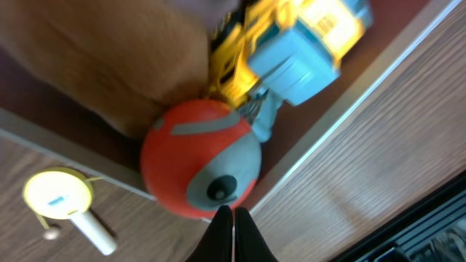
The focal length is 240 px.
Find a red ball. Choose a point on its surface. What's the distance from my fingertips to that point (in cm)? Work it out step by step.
Where the fingertips would meet: pixel (231, 215), depth ≈ 9.5 cm
Red ball: pixel (201, 153), depth ≈ 10.4 cm
Ahead = object depth - fingertip depth = 10.4 - 9.5 = 0.9 cm
Right of the fingertips ≈ -1.3 cm
Down from the fingertips ≈ -2.4 cm
Total distance = √(ahead² + right² + down²) = √(0.9² + (-1.3)² + (-2.4)²) = 2.9 cm
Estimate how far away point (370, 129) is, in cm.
24.9
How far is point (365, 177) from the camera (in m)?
0.28
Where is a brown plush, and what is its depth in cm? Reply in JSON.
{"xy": [117, 51], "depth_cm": 10.3}
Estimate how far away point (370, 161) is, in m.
0.27
